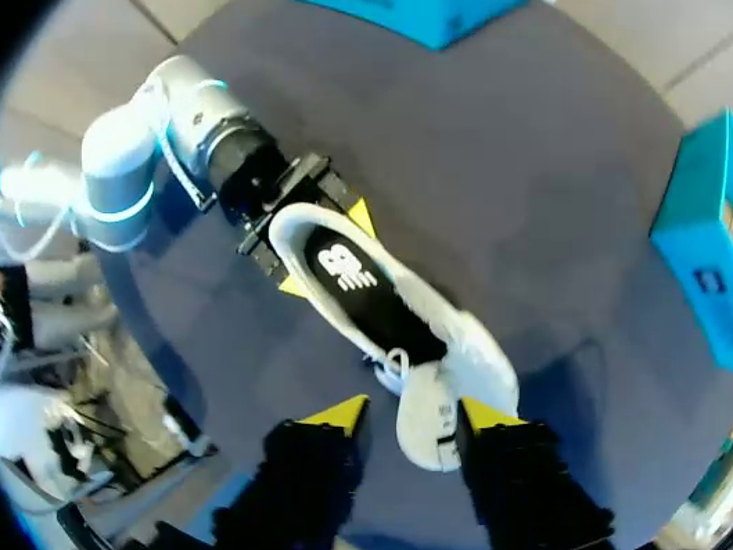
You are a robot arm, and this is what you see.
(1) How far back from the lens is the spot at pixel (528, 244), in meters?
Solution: about 0.298 meters
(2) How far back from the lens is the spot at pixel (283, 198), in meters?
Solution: about 0.276 meters
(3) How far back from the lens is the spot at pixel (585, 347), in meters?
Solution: about 0.280 meters
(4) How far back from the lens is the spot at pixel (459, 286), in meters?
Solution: about 0.308 meters
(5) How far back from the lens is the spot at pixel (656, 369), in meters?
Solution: about 0.254 meters
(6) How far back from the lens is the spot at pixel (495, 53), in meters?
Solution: about 0.314 meters
